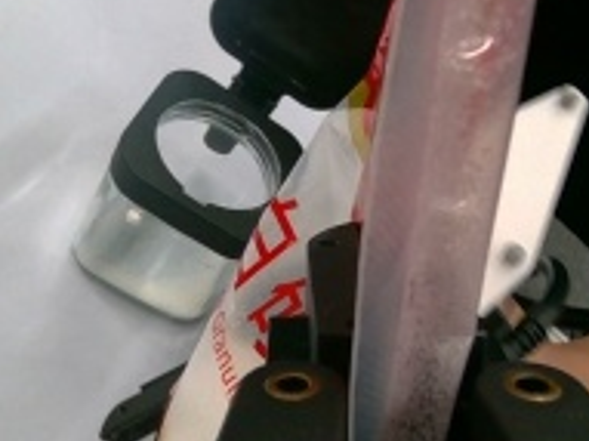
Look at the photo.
Query: Which one's nearer, pixel column 451, row 263 or the container at pixel column 180, row 205?
Result: Pixel column 451, row 263.
Query: State how much farther from the camera pixel column 584, row 257 is than pixel column 41, row 402.
Result: Around 121.8 cm.
Query: Where along the depth axis is pixel column 69, row 405, counting from the camera?
Result: Around 28.0 cm.
Query: What's the spatial distance between the container at pixel column 180, row 205 and pixel column 13, row 220?
Result: Around 10.0 cm.
